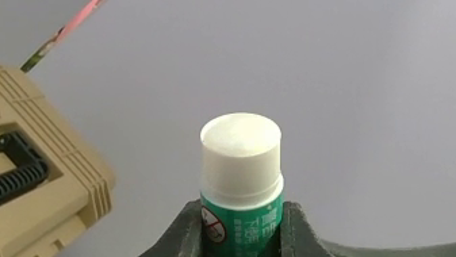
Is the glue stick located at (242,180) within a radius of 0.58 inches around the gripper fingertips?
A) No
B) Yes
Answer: A)
